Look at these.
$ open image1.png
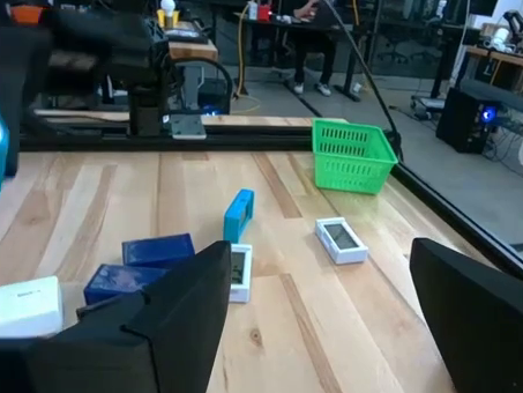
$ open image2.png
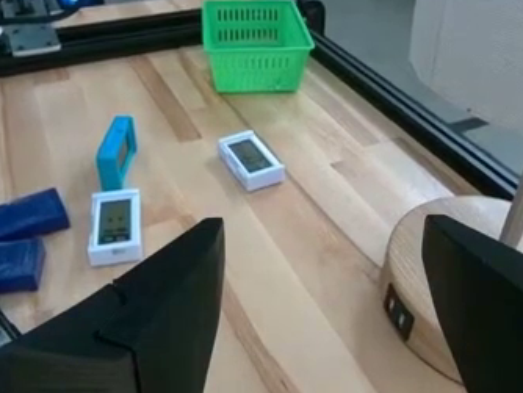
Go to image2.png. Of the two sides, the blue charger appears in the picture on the left.
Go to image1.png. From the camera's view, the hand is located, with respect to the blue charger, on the right.
